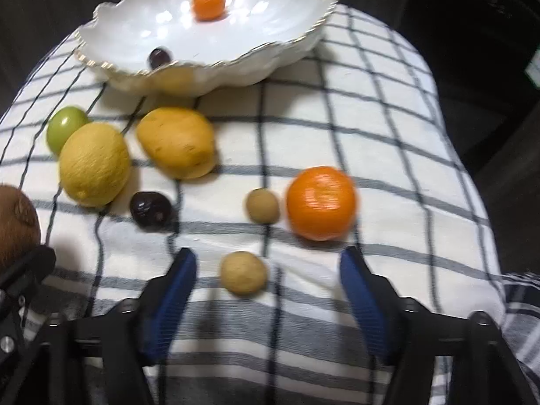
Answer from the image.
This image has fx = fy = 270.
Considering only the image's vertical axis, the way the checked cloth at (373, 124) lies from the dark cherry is down.
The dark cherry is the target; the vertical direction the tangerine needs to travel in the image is up.
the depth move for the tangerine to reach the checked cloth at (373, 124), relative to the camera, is farther
